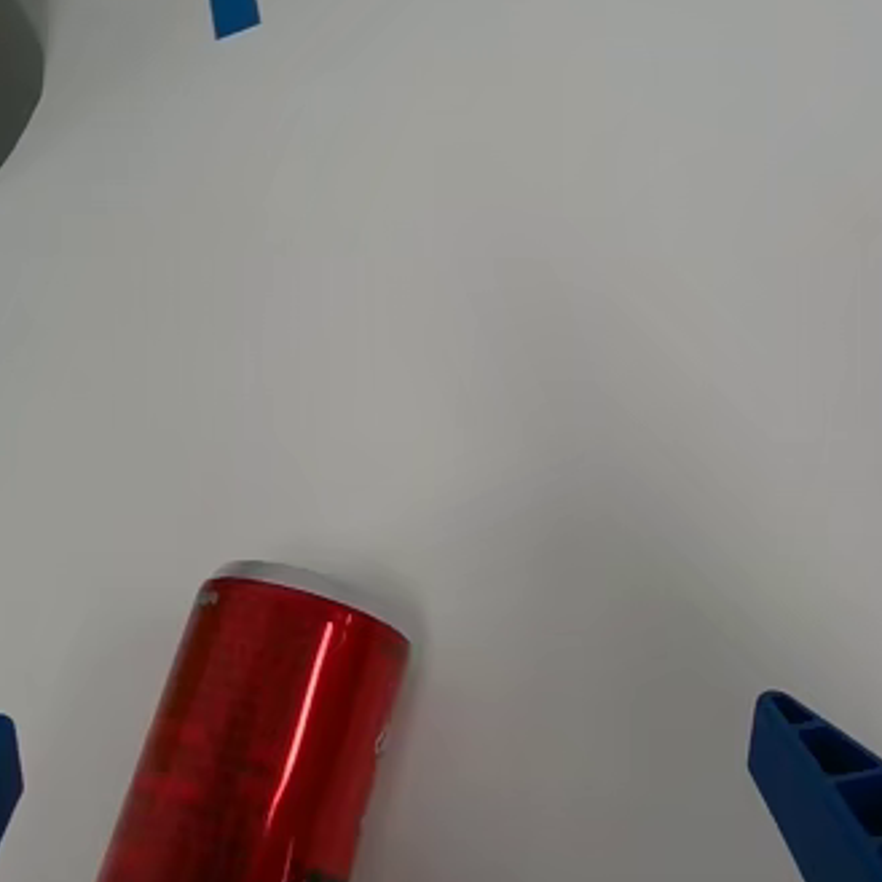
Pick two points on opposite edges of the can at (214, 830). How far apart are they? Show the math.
Actual size ≈ 5.0 cm
Edges: (125, 803), (353, 872)
Size in pixels = √((353 − 125)² + (872 − 803)²) = 238 px
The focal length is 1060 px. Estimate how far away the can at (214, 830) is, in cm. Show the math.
Distance = focal length × actual size ÷ size in pixels = 1060 × 5.0 ÷ 238 = 22.3 cm
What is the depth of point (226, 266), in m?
0.349
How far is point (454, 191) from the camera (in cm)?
33.9
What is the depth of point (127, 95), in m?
0.404
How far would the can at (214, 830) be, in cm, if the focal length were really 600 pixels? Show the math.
Distance = focal length × actual size ÷ size in pixels = 600 × 5.0 ÷ 238 = 12.6 cm
